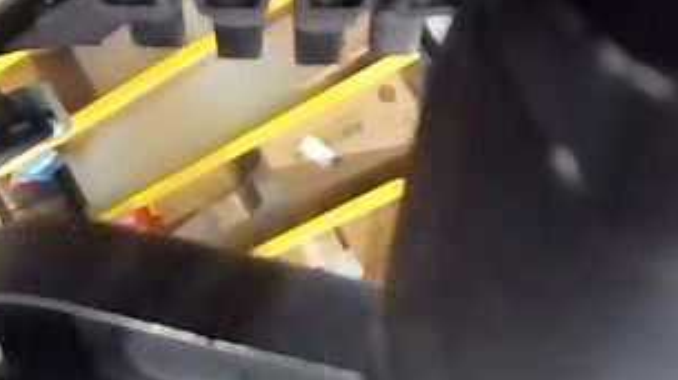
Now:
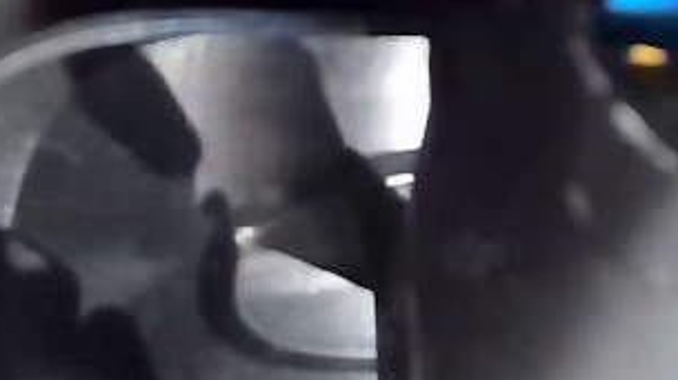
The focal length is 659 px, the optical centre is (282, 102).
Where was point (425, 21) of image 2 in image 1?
moved
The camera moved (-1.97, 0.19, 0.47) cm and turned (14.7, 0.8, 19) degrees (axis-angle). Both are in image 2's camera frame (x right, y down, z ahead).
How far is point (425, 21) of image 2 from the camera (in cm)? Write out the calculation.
Match in image 1: it moved, so can't triangulate
Depth by eye ≈ 5.8 cm
